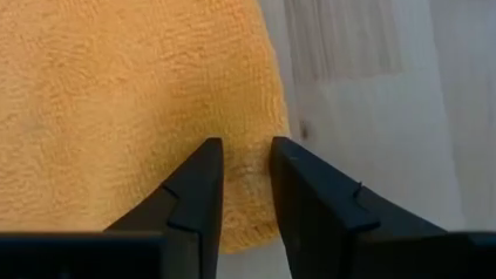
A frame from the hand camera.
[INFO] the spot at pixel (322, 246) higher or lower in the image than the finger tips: lower
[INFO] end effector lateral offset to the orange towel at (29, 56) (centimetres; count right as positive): -6.4
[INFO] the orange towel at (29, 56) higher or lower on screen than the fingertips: higher
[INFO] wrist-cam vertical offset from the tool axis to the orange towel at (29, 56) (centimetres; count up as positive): 2.7
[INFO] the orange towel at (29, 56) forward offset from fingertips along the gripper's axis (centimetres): 1.3
